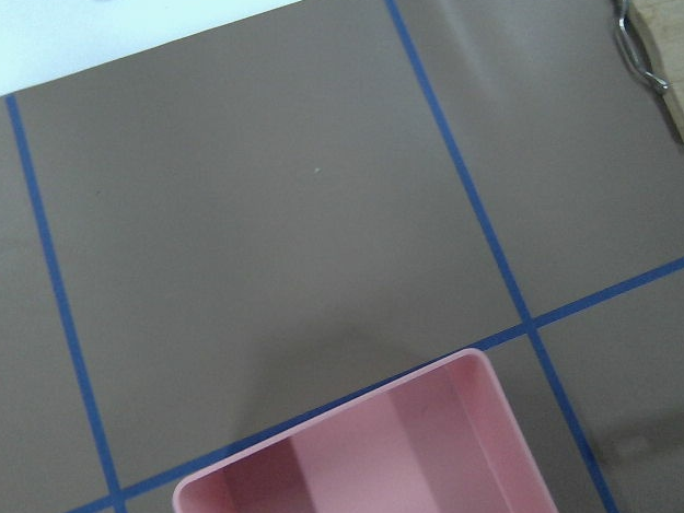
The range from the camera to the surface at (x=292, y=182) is 50.7 cm.
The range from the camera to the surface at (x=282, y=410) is 46.5 cm.
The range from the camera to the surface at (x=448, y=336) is 48.1 cm.
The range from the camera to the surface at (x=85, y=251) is 48.9 cm.
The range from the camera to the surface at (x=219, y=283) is 48.6 cm.
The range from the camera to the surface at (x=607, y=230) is 50.3 cm.
